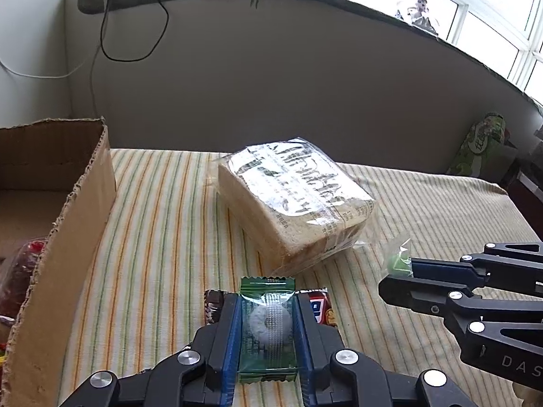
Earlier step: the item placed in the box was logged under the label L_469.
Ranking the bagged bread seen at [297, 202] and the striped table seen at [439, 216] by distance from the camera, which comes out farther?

The striped table is farther.

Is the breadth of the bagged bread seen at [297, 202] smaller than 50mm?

No.

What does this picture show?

It shows robot grippers working over a striped tablecloth with small wrapped items, a larger clear-wrapped package and a cardboard box.

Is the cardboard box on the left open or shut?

Open

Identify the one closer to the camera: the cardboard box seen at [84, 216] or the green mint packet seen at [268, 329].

The green mint packet is closer to the camera.

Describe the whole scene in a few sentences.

A black robot gripper holds a small green packet above a table covered with a striped cloth. A clear-wrapped block that looks like bread sits behind it, with an open cardboard box on the left and another black gripper on the right. A plain wall and bright windows are in the background.

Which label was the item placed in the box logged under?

L_469

